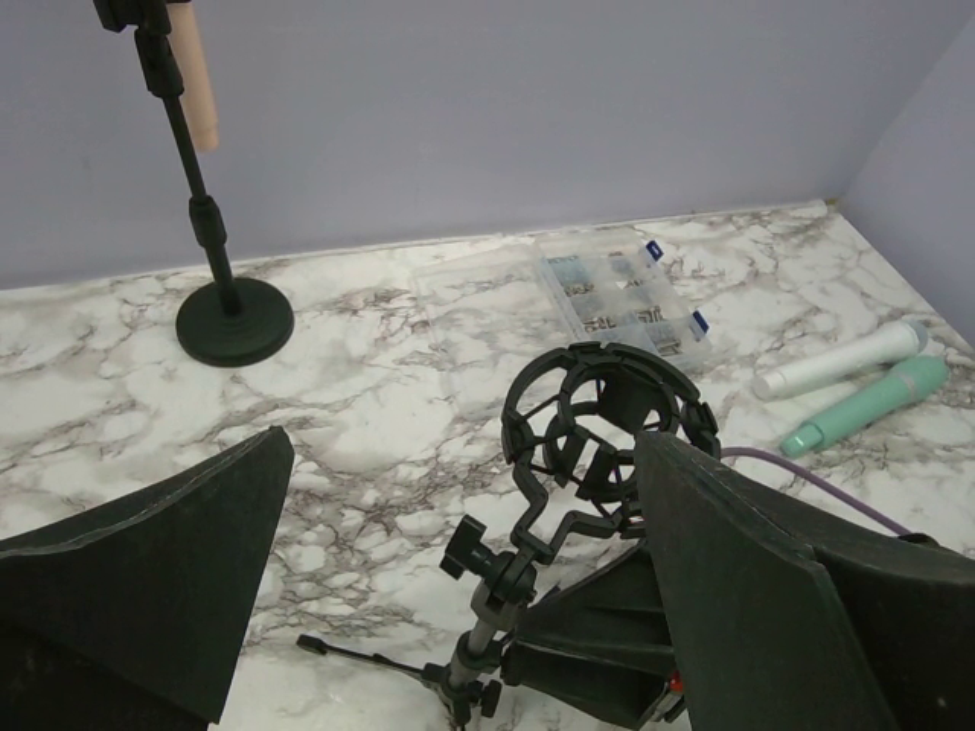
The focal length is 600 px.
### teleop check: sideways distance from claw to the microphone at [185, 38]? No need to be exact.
That's 21 cm left.

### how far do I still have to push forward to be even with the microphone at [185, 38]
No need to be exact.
I'd say 36 cm.

